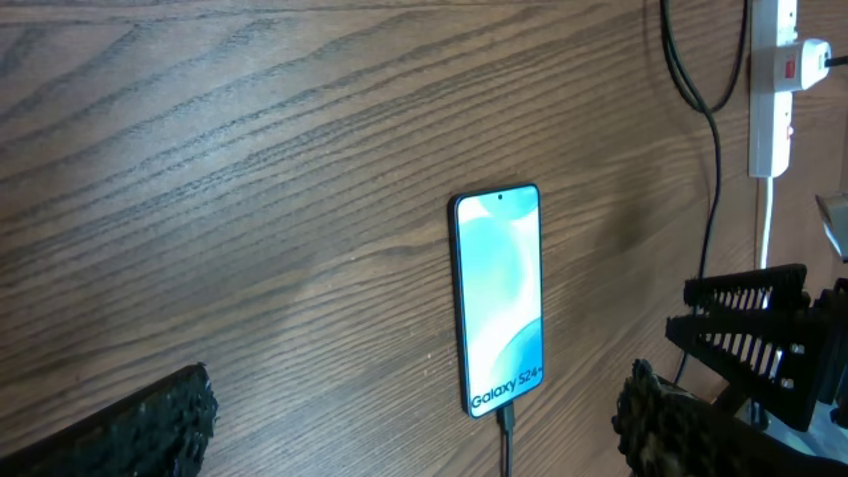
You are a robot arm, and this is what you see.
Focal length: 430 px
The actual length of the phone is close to 0.16 m.
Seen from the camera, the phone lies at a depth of 0.28 m.
